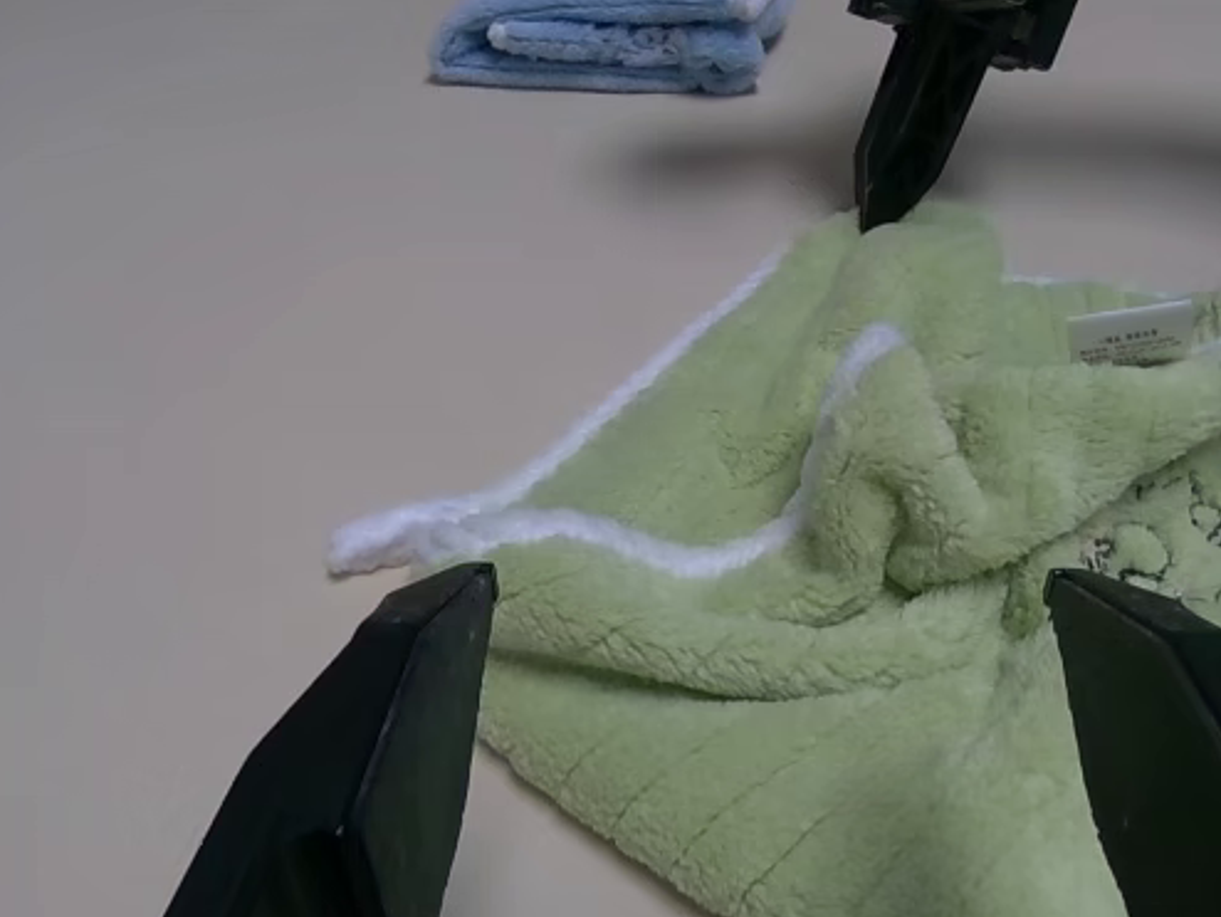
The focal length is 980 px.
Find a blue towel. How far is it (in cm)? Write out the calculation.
Pixel: (641, 8)
Opposite edges: (464, 3), (788, 10)
Size in pixels = sqrt((788 - 464)^2 + (10 - 3)^2) = 324 px
Real size: about 17.2 cm
Distance from the camera = focal length * real size / size in pixels = 980 * 17.2 / 324 = 52.0 cm
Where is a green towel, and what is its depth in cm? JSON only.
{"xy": [772, 661], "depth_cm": 21.0}
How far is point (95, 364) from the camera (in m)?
0.325
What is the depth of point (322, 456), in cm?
28.6
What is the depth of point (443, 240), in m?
0.382
